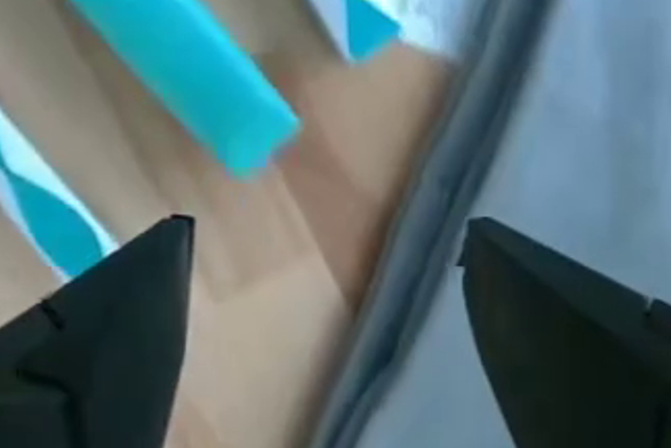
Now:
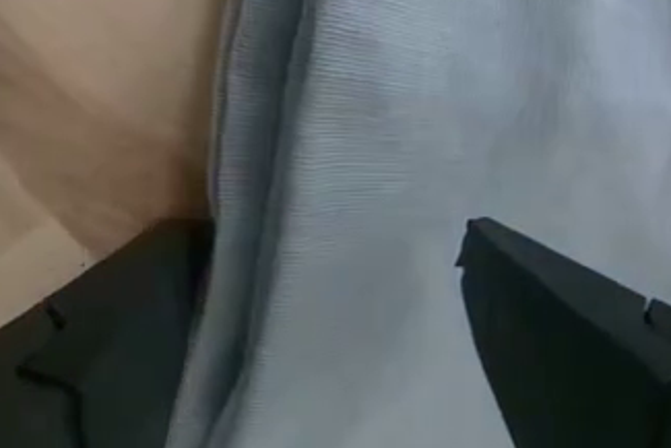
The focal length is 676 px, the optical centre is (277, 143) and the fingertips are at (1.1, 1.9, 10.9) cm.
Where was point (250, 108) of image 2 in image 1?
[433, 197]
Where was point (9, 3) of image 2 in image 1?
[334, 124]
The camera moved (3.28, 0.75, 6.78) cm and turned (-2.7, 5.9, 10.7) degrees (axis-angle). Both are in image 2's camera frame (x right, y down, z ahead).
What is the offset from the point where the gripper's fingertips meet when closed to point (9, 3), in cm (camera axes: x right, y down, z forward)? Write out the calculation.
Match in image 1: (334, 124)
Lens distortion: small
Without the rotation = (334, 124) rotated by (2.7, -5.9, -10.7) degrees = (257, 89)
Disparity in x = 257 - 9 = 248 px
Pixels from centre = 257 - 277 = -20 px
Depth = (focal length * move right - pixels from centre * move ahead) / disparity = (676 * 3.28 - (-20) * 6.78) / 248 = (2217.28 - (-135.6)) / 248 = 2352.88 / 248 = 9.5 cm
Right of the camera = (x - centre x) * depth / focal length = (9 - 277) * 9.5 / 676 = -3.8 cm
Down from the camera = (y - centre y) * depth / focal length = (3 - 143) * 9.5 / 676 = -2.0 cm
From the fingertips = (right, down, depth) - fingertips = (-3.8, -2.0, 9.5) - (1.1, 1.9, 10.9) = (-4.9, -3.9, -1.4) cm
Would closing now pinch that exact spot? no
